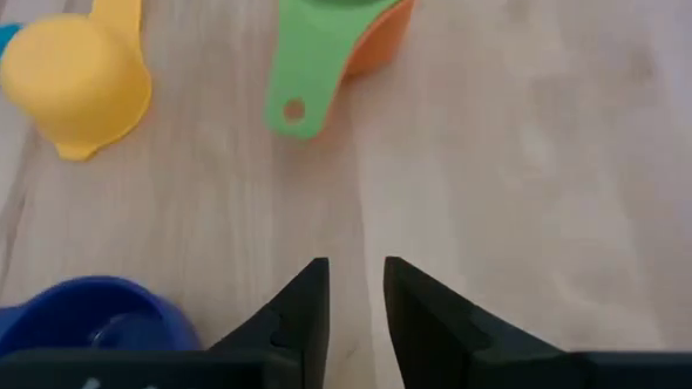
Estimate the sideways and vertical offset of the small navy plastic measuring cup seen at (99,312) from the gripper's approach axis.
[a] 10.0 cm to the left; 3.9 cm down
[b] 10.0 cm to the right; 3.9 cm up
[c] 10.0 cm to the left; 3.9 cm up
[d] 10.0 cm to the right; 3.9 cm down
a
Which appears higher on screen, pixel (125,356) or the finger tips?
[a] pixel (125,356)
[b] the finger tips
b
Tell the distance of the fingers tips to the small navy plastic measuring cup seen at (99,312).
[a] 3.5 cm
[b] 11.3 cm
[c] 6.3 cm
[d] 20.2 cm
b
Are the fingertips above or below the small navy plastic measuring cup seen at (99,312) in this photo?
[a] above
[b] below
a
